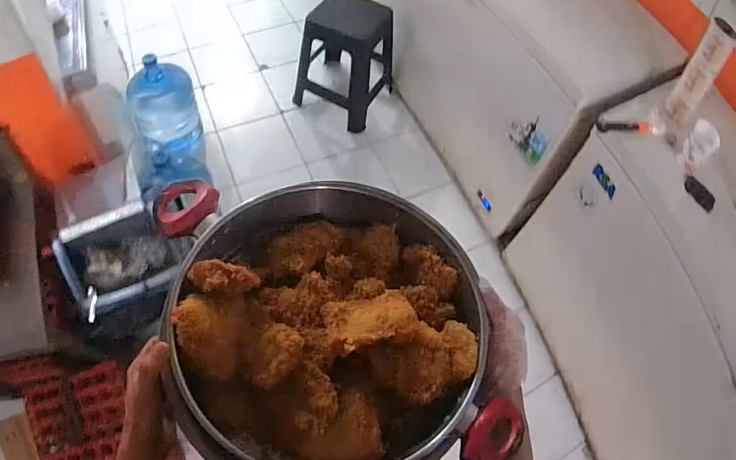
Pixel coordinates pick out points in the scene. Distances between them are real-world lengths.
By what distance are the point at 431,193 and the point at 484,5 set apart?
2.635ft

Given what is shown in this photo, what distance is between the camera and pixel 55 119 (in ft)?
3.133

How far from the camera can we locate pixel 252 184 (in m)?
1.782

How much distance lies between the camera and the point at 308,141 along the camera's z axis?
6.616 ft

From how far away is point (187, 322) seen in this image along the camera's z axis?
16.65 inches

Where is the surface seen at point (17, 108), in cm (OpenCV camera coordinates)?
(-82.8, -27.0, 85.8)

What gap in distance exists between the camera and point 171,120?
1.639 metres

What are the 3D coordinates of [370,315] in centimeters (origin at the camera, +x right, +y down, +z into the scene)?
(0.4, 8.7, 47.3)

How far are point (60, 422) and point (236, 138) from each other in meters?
1.402

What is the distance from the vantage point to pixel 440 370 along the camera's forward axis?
0.470 meters

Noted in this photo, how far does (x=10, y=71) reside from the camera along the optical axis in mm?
806

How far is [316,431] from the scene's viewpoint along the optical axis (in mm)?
454

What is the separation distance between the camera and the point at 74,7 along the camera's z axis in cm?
110.0

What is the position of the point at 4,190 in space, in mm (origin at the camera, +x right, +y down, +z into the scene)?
(-922, -68, 934)
